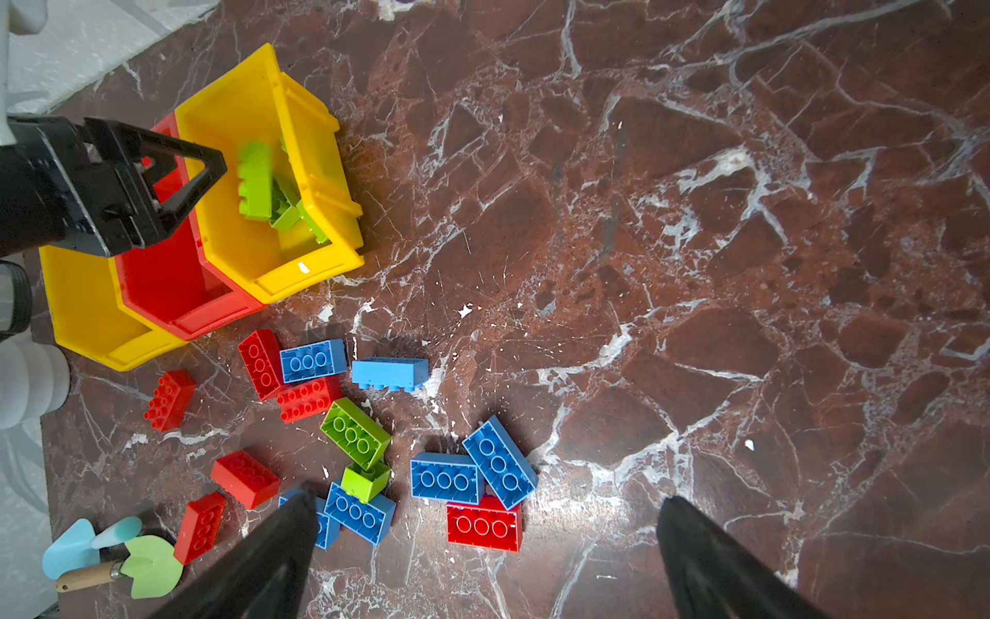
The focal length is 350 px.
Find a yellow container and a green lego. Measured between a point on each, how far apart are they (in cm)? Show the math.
Yellow container: at (252, 106), depth ≈ 33.5 cm
Green lego: at (348, 426), depth ≈ 34.1 cm
Offset across the image ≈ 30.4 cm
Depth offset = 34.1 - 33.5 = 0.6 cm
Straight-line distance = √(offset across the image² + depth offset²) = √(30.4² + 0.6²) = 30.4 cm
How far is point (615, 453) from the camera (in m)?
0.286
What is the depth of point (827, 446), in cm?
24.5
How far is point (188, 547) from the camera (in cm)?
39.0
